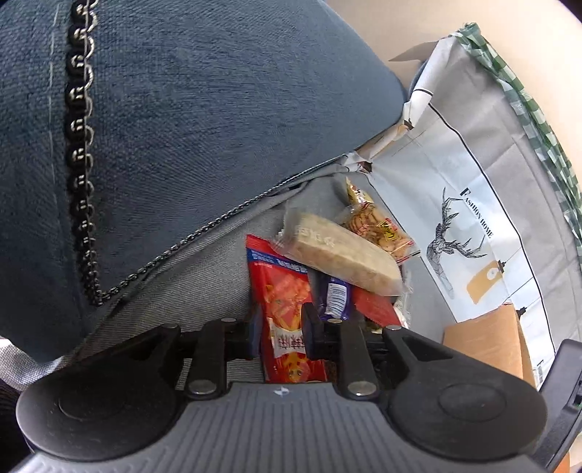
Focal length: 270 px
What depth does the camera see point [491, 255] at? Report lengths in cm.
It's roughly 50.1 centimetres from the lens.

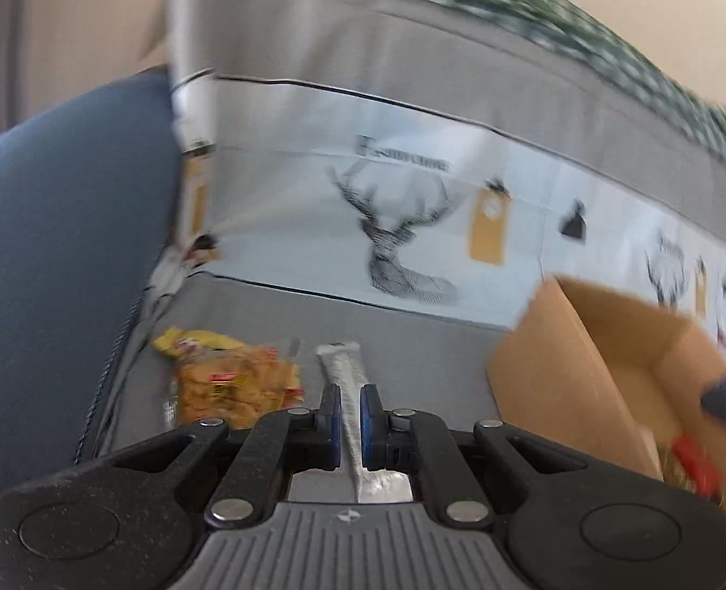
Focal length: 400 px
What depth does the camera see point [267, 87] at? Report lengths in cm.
It's roughly 45.0 centimetres from the lens.

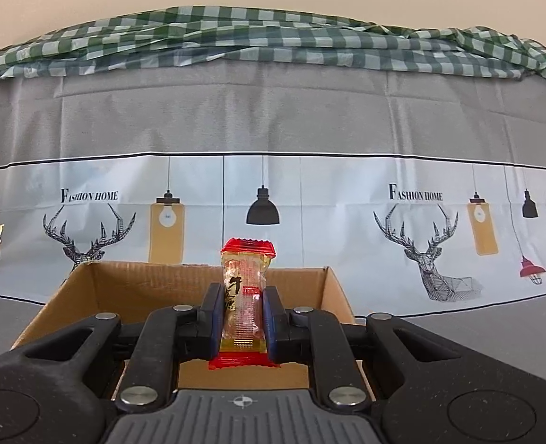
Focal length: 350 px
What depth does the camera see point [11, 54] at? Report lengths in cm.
It's roughly 48.5 centimetres from the lens.

